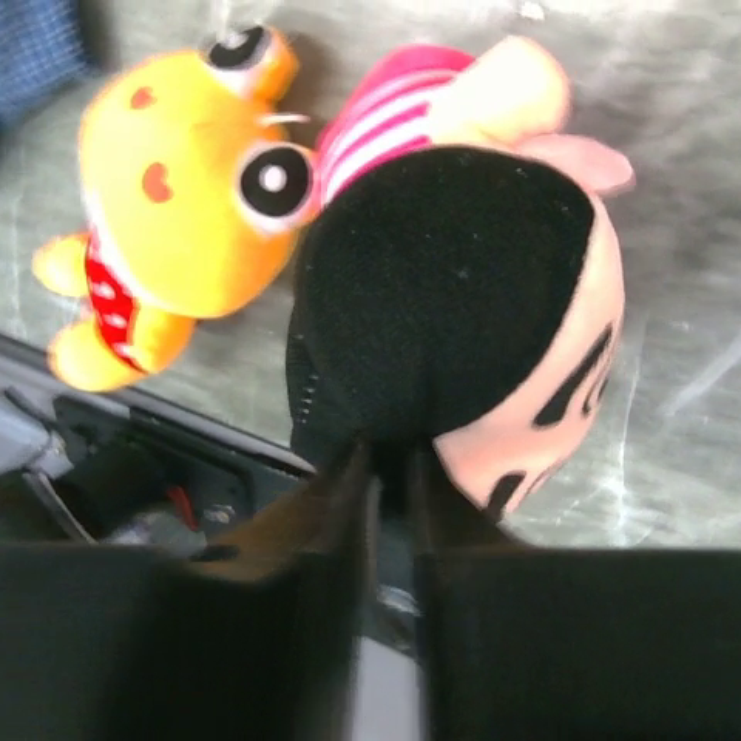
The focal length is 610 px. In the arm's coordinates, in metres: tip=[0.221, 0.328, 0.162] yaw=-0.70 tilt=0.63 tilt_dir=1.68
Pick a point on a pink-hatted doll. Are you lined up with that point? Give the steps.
Pink-hatted doll: pixel (448, 294)
Going straight down, the gripper lands at: (564, 277)
Error right in the image ≈ 0.013 m, after correcting for the viewing angle (in raw pixels, the point is left of the landing spot)
Error up in the image ≈ 0.039 m, after correcting for the viewing angle (in raw pixels, the point is below the landing spot)
Image right, in the arm's axes = (cos(yaw), sin(yaw)) = (cos(-0.70), sin(-0.70)) = (0.765, -0.644)
Image up, in the arm's axes = (-sin(yaw), cos(yaw)) = (0.644, 0.765)
Move = error right × image right + error up × image up = 0.013 × (0.765, -0.644) + 0.039 × (0.644, 0.765) = (0.035, 0.021) m
Goal = tip + move = (0.221, 0.328) + (0.035, 0.021) = (0.256, 0.349) m
Length of the move = √(0.035² + 0.021²) = 0.041 m
Lined up (within 0.02 m)? 0.041 ≥ 0.02, so no
